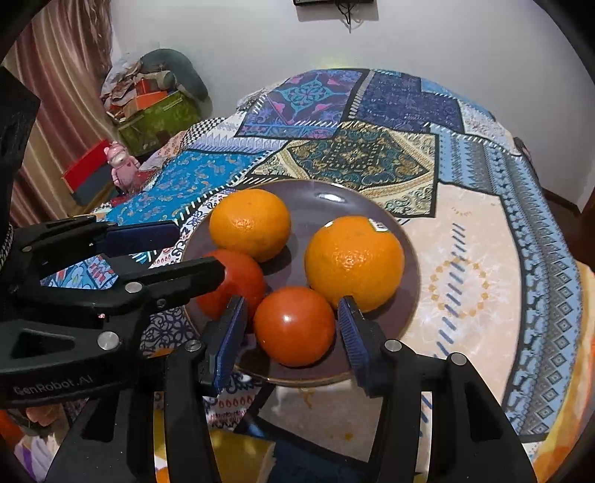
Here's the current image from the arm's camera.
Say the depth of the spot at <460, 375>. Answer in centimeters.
About 5.2 cm.

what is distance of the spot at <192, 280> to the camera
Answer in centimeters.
About 9.5 cm.

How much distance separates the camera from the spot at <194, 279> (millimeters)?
About 96 mm.

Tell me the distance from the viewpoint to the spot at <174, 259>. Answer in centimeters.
About 20.8 cm.

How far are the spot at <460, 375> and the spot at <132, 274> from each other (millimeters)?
About 126 mm.

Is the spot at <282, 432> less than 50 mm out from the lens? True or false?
False.

